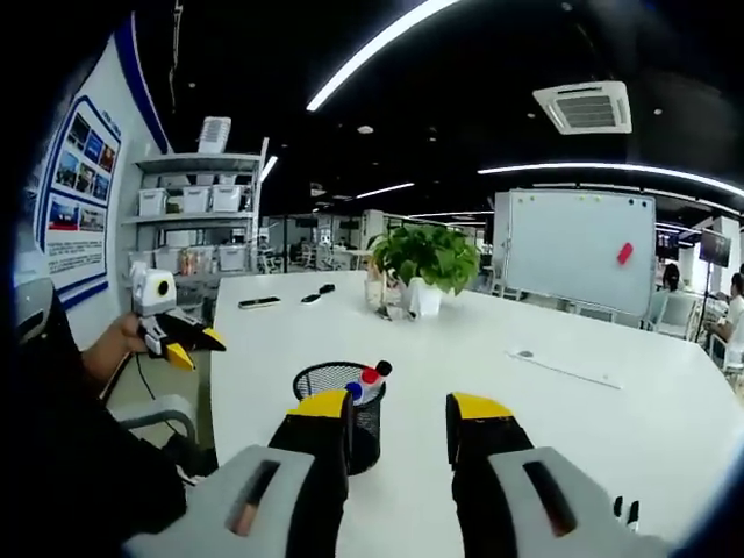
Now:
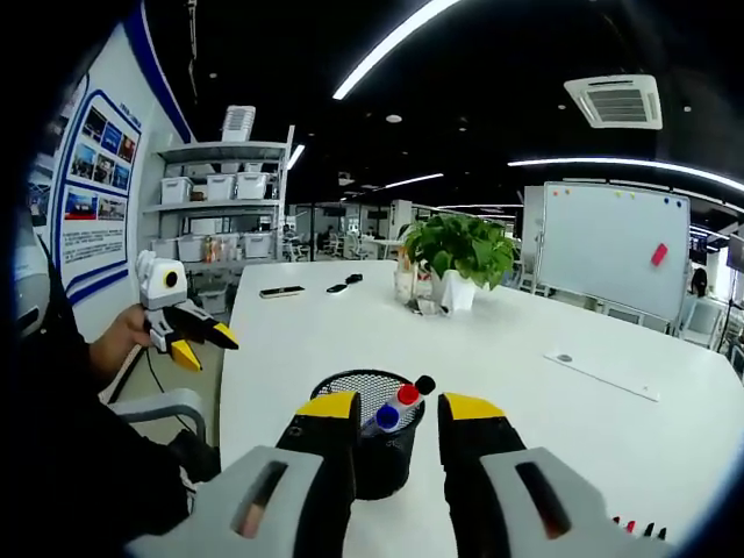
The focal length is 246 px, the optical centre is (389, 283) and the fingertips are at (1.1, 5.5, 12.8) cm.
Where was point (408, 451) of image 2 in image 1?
[376, 428]
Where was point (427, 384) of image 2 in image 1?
[385, 368]
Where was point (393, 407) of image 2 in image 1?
[358, 385]
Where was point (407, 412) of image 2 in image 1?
[369, 388]
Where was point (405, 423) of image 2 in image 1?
[367, 399]
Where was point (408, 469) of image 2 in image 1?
[379, 445]
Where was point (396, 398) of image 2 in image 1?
[361, 379]
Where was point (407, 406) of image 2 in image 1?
[370, 385]
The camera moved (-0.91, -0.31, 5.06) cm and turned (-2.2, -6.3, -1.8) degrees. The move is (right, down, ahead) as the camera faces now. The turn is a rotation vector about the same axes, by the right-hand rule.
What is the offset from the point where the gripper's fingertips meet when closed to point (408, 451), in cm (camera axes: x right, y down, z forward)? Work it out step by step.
Same point in image 1: (376, 428)
Lens distortion: too large to triangulate
Depth by eye ≈ 16.6 cm
Right of the camera ≈ 1.5 cm
Down from the camera ≈ 13.7 cm
From the fingertips = (right, down, depth) - fingertips = (1.5, 13.7, 16.6) - (1.1, 5.5, 12.8) = (0.4, 8.2, 3.8) cm
Between the fingers? no
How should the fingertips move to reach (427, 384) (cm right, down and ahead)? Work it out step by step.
Same point in image 1: (385, 368)
Lens distortion: too large to triangulate
Depth by eye ≈ 16.0 cm
Right of the camera ≈ 2.6 cm
Down from the camera ≈ 7.0 cm
From the fingertips = (right, down, depth) - fingertips = (2.6, 7.0, 16.0) - (1.1, 5.5, 12.8) = (1.5, 1.5, 3.2) cm
Between the fingers? no
